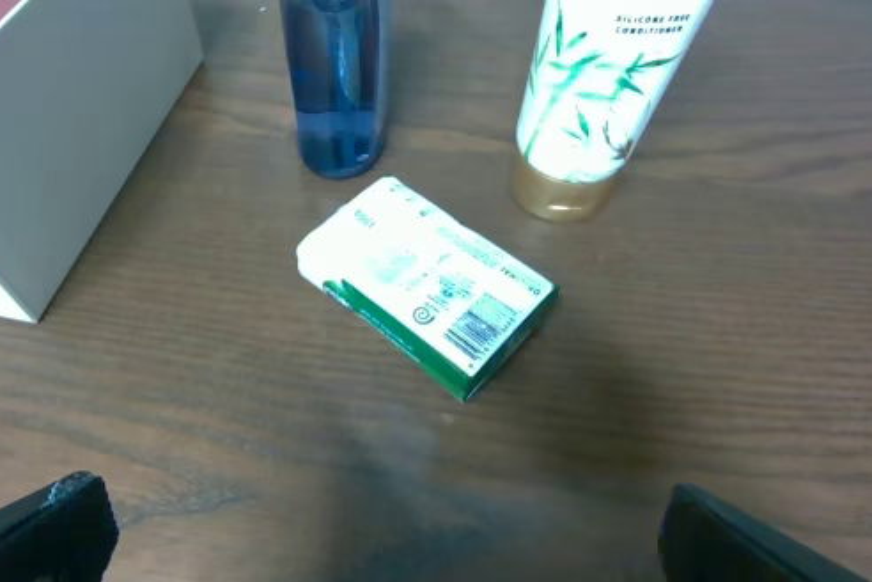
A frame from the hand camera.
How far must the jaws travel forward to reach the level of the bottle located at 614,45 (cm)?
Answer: About 14.3cm.
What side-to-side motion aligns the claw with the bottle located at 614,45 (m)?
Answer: Estimate: 0.079m to the right.
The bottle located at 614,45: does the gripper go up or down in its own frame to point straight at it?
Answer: It's up in the gripper's frame.
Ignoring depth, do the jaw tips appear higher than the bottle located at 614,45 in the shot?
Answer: No.
